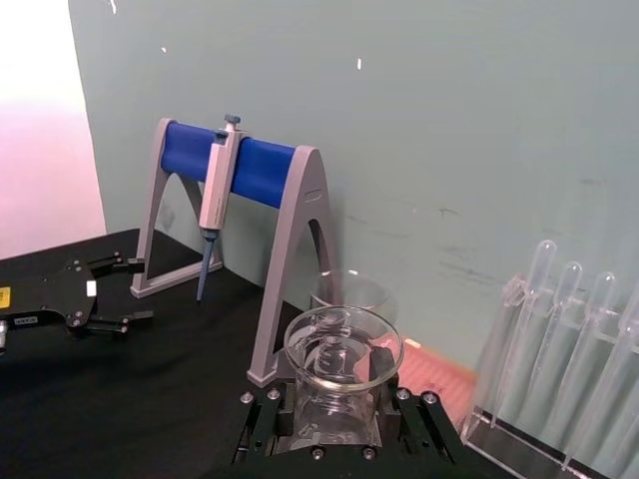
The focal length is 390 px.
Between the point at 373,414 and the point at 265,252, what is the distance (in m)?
0.524

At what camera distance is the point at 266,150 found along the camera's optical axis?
451 millimetres

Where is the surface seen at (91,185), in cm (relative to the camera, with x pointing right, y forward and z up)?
(-61.2, 105.9, 14.8)

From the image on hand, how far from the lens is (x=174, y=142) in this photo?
0.560 m

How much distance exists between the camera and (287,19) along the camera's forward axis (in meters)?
0.498

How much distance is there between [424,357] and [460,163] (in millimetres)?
220

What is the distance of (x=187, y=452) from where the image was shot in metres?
0.376

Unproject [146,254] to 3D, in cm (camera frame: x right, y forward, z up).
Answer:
(-26.6, 61.0, -2.4)

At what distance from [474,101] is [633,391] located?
297 mm

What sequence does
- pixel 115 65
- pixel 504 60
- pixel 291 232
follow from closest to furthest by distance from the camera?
1. pixel 504 60
2. pixel 291 232
3. pixel 115 65

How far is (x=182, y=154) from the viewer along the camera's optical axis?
1.802 feet

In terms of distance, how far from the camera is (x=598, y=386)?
36.3 cm

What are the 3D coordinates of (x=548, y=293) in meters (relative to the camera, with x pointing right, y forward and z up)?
(0.209, 0.353, -0.049)

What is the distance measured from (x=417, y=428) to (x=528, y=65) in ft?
1.088

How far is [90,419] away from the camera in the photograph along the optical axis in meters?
0.403

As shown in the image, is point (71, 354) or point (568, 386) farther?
point (71, 354)

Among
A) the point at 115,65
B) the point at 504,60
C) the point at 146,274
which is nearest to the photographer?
the point at 504,60

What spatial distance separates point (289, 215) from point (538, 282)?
251mm

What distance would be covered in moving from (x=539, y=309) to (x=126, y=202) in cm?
93.3

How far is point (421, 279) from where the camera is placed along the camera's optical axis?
465mm

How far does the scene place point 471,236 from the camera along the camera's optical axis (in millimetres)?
410

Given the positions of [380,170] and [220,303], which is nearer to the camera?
[380,170]

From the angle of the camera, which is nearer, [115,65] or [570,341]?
[570,341]
